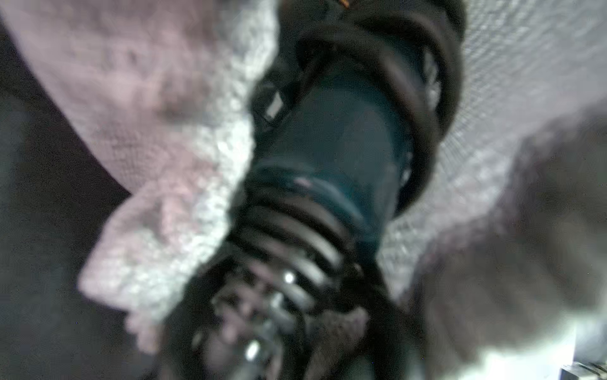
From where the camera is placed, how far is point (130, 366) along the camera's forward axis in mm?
135

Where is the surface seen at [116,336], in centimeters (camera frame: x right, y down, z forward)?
(-11.1, 8.5, 13.1)

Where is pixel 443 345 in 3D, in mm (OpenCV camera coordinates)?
(49, 49, 71)

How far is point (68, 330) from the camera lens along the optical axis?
121mm

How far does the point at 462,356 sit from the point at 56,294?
195 mm

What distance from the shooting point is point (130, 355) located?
0.442 ft

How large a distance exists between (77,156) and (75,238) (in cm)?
4.3

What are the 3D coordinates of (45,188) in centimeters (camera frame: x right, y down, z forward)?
(-13.4, 0.0, 11.4)

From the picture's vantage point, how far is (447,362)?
0.228 ft

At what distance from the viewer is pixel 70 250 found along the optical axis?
4.72 inches

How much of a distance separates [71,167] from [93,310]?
0.079m

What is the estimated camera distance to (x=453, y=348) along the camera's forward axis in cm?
7.0

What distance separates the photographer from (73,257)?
0.121 m

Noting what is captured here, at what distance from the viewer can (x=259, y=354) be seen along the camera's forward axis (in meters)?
0.060

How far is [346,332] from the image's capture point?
0.238ft
